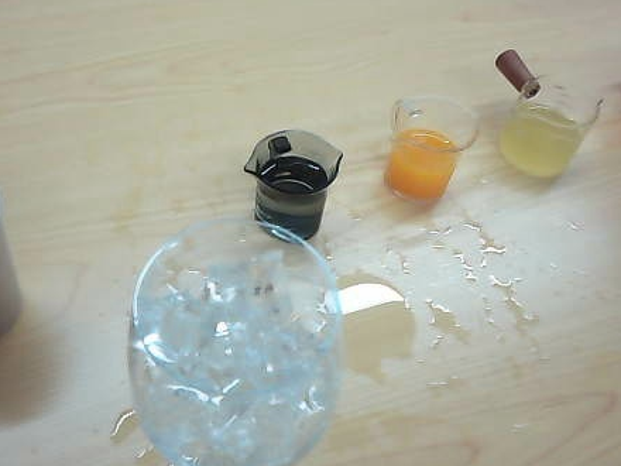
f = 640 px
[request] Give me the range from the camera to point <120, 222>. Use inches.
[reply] 18.0 in
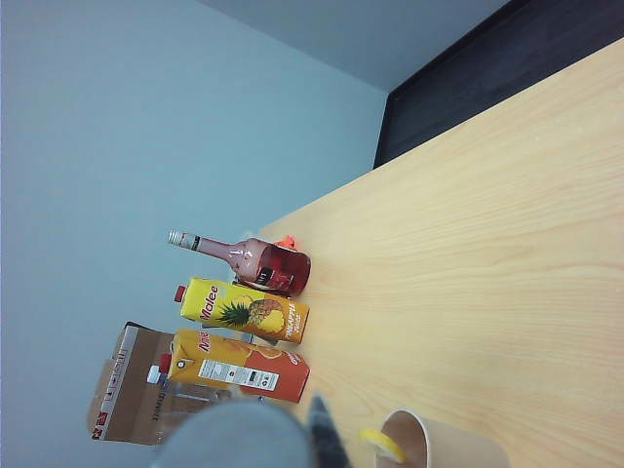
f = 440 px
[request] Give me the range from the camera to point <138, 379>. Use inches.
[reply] 40.5 in
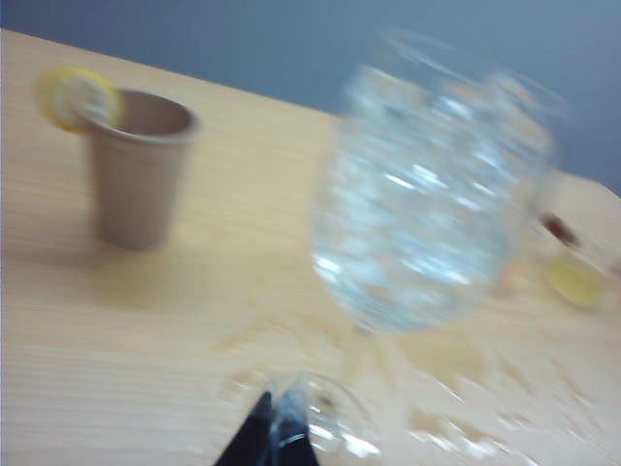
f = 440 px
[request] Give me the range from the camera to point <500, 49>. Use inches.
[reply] 28.0 in
